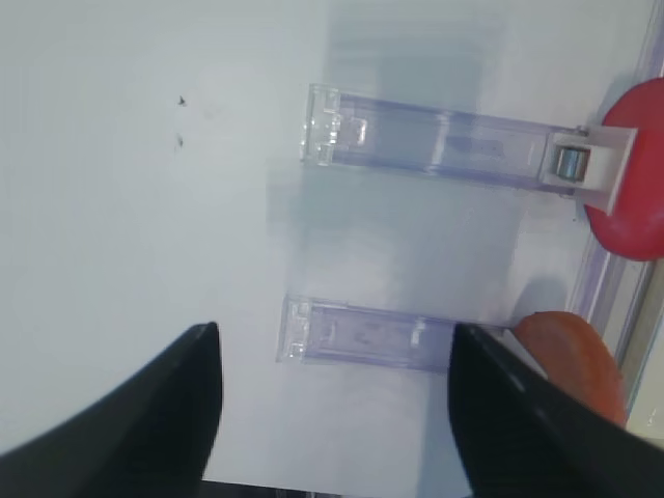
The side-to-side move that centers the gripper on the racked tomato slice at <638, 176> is 13.0 cm right.
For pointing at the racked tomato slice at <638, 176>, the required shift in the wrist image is up.
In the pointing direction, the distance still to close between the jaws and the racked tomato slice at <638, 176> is 10.7 cm.
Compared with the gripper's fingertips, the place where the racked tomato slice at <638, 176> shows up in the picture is higher.
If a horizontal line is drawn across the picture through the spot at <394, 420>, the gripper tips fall above it.
